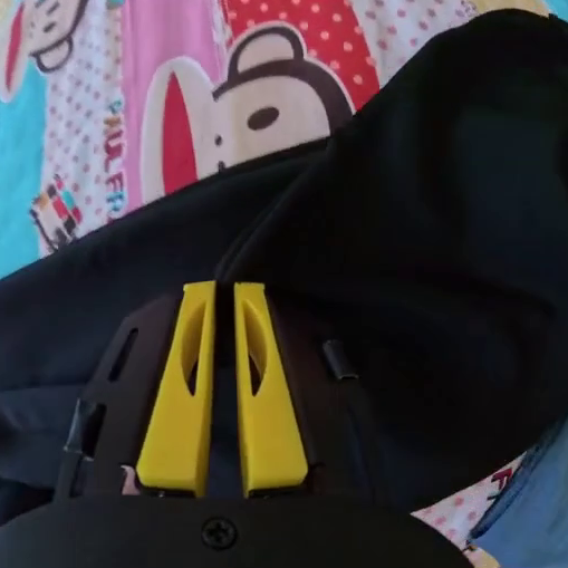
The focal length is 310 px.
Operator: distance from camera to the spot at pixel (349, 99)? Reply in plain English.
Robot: From the lens, the spot at pixel (349, 99) is about 19.0 cm away.
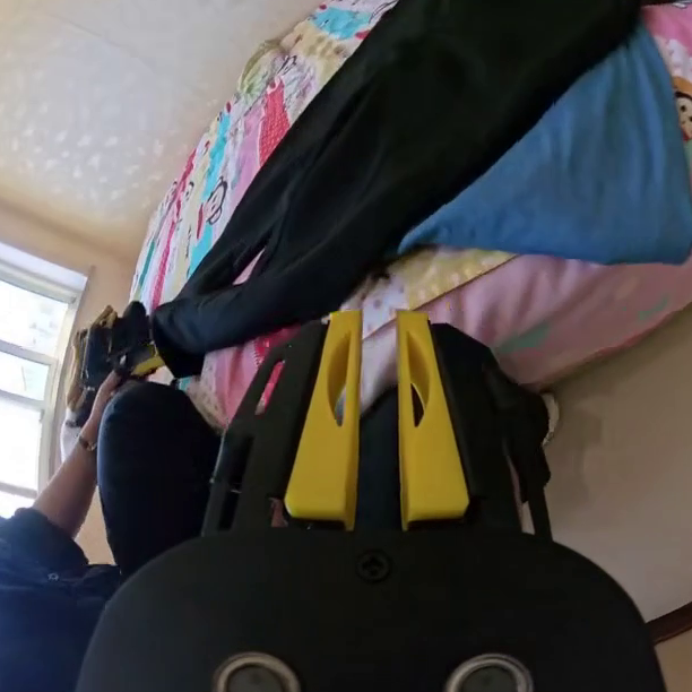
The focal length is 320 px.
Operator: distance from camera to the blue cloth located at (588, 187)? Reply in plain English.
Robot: From the lens, the blue cloth located at (588, 187) is about 13.5 cm away.
